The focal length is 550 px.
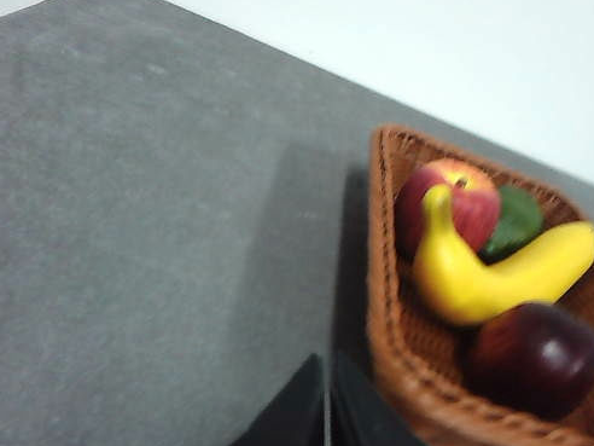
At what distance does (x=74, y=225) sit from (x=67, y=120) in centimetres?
11.5

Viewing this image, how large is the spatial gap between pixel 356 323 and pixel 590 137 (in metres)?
0.561

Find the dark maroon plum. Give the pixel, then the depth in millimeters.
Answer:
[533,359], 269 millimeters

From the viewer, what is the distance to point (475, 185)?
14.41 inches

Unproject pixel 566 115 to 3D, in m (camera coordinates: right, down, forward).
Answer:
(0.355, -0.142, 0.710)

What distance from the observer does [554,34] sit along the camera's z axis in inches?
25.84

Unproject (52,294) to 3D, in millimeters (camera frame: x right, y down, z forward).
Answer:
(-115, 34, 266)

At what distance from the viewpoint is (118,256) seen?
302 millimetres

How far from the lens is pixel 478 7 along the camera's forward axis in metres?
0.649

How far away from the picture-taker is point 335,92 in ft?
2.162

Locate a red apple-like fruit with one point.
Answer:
(458, 201)

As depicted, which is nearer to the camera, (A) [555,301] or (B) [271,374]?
(B) [271,374]

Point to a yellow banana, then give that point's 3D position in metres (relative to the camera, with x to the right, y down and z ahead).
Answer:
[476, 274], at (0.103, 0.030, 0.310)

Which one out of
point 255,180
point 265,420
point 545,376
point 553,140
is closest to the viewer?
point 265,420

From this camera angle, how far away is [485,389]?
11.41 inches

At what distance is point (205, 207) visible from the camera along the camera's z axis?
36.9cm

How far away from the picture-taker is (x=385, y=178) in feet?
1.168

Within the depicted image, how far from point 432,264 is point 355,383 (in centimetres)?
20.9

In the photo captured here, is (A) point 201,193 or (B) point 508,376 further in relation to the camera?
(A) point 201,193

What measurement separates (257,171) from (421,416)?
0.251 m
